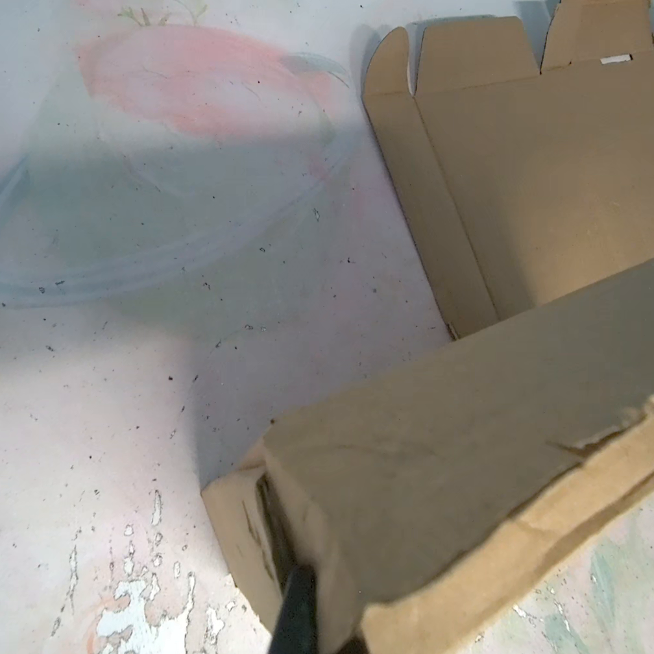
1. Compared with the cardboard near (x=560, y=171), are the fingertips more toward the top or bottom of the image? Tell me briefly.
The fingertips are nearer the bottom of the image than the cardboard near (x=560, y=171).
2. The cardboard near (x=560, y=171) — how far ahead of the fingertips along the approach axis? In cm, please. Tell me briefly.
About 35.5 cm, forward only.
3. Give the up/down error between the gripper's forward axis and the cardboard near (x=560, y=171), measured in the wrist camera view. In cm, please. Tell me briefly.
Offset is 3.0 cm up.
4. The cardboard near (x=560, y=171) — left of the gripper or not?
no
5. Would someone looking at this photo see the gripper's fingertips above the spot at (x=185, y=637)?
Yes.
